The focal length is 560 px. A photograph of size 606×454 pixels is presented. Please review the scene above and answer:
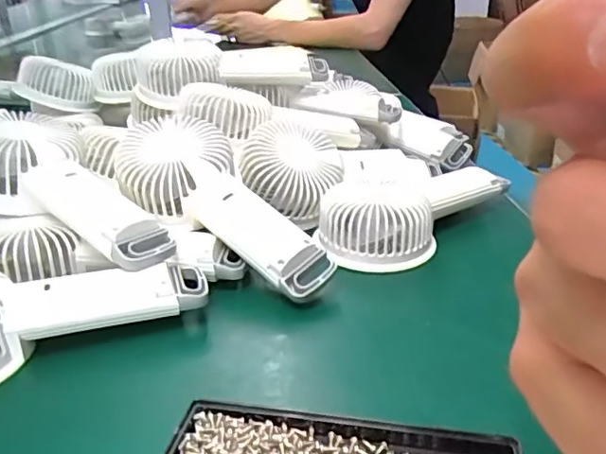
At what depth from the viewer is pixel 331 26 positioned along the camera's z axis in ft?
3.73

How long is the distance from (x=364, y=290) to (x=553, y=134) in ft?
8.05

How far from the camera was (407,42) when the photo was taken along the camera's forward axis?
1290mm

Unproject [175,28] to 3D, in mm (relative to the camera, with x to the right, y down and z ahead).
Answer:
(-302, -471, 1329)

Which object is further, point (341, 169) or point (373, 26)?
point (373, 26)

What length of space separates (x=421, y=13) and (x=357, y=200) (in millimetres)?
989

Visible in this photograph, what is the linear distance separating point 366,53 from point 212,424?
1.10 metres

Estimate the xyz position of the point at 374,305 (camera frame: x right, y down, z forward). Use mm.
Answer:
(45, 49, 348)

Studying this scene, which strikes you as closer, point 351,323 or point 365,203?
point 351,323

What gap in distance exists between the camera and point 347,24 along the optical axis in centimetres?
114.3

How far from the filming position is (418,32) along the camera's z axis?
1.29 m

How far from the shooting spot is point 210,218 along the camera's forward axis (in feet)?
1.21

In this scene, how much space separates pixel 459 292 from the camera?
1.147 feet

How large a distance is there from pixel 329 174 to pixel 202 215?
4.23 inches

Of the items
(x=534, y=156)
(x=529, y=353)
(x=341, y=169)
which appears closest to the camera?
(x=529, y=353)

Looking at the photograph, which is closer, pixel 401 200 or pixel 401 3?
pixel 401 200

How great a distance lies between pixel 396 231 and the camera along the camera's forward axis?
38.0 centimetres

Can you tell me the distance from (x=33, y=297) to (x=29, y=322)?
1.4cm

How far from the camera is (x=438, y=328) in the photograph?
320mm

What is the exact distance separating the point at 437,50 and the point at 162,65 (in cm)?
106.5

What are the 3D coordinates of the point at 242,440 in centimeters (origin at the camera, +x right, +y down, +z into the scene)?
(-2.4, 8.7, 22.7)

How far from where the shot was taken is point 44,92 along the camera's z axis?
0.59 m

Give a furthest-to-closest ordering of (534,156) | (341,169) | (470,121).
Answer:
(534,156)
(470,121)
(341,169)
